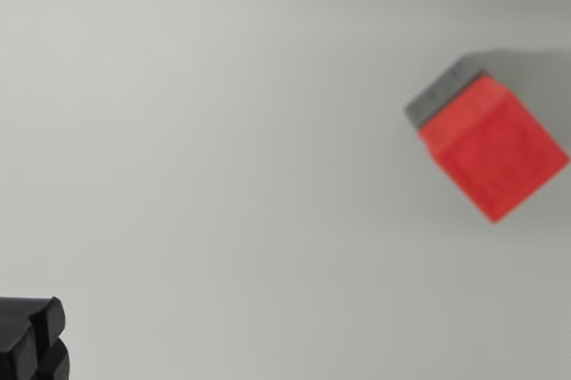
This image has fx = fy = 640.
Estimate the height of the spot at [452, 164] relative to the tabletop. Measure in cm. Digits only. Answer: 10
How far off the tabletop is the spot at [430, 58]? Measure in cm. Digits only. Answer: 0
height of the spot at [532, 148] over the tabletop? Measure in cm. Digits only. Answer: 10
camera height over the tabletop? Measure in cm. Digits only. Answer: 44
